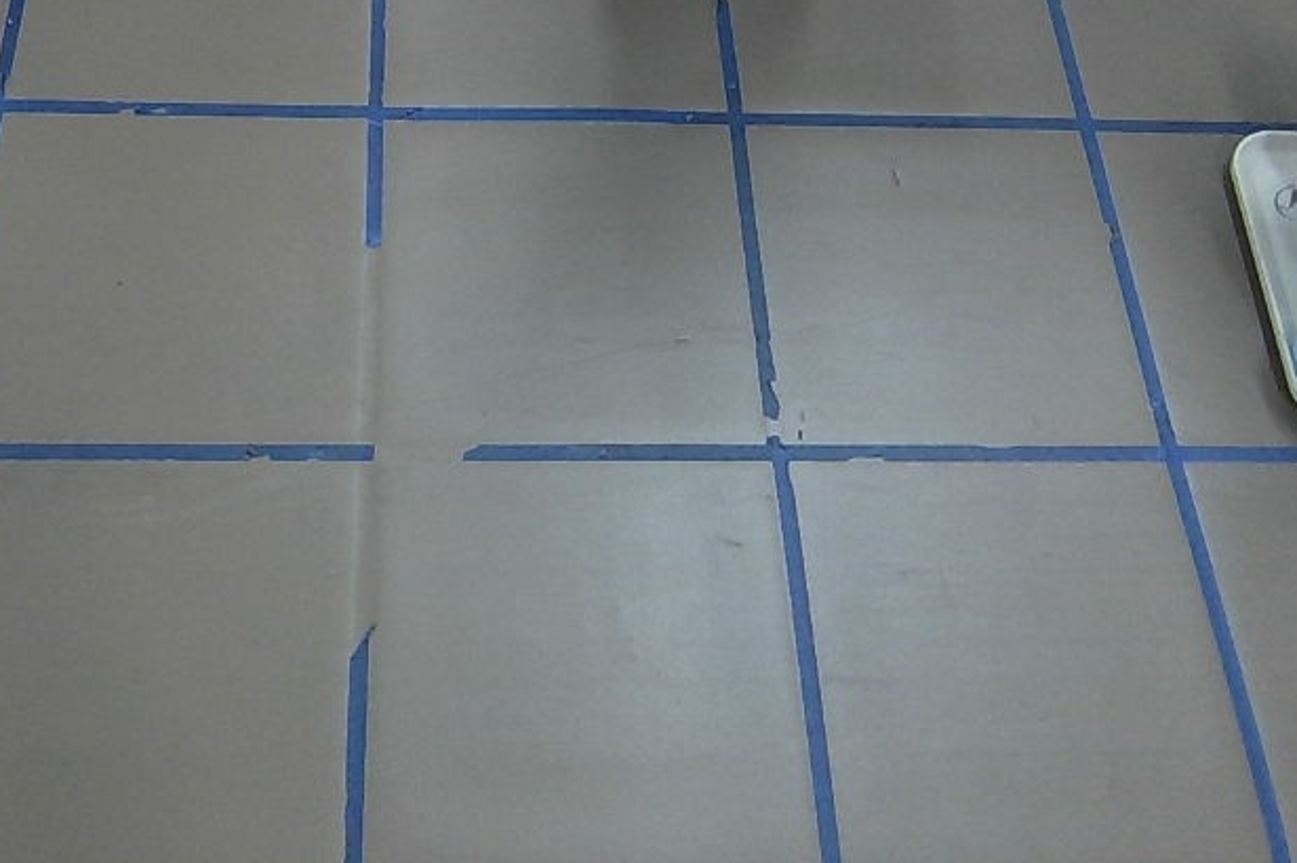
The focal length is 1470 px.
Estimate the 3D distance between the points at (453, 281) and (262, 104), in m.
0.182
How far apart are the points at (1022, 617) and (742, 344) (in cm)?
22.0
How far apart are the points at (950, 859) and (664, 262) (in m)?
0.369
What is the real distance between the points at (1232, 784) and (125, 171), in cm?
72.9
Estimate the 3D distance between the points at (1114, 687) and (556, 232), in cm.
41.0
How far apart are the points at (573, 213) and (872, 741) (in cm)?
35.6
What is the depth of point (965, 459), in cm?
86.7
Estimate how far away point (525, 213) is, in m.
0.938
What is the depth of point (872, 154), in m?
0.972
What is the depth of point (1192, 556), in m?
0.838
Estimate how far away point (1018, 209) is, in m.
0.954
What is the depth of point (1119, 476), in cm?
86.5
